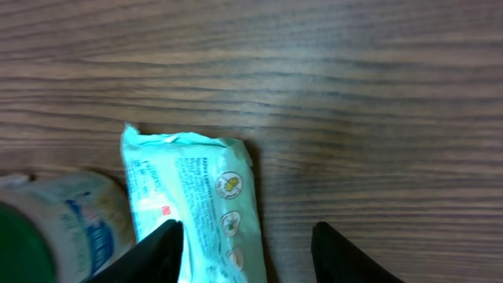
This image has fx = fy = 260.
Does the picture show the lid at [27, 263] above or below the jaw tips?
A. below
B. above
A. below
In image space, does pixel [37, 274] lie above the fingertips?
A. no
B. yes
A. no
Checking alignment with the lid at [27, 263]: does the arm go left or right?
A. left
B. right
A. left
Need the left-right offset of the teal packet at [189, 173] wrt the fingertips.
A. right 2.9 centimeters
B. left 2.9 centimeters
B. left 2.9 centimeters
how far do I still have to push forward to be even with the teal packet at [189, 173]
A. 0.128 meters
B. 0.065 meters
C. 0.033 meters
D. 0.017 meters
C. 0.033 meters
